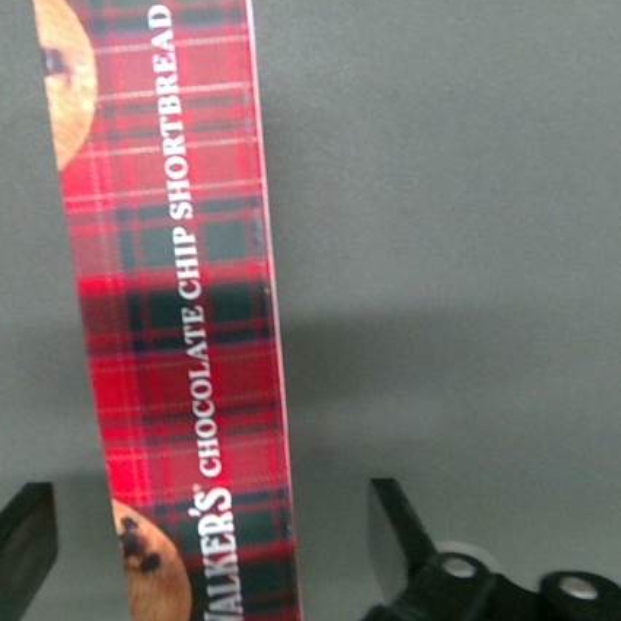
To point right at the red cookie box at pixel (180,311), I need to shift 0.2cm to the left and 5.8cm up.
The distance between the lens and the red cookie box is 11.8cm.
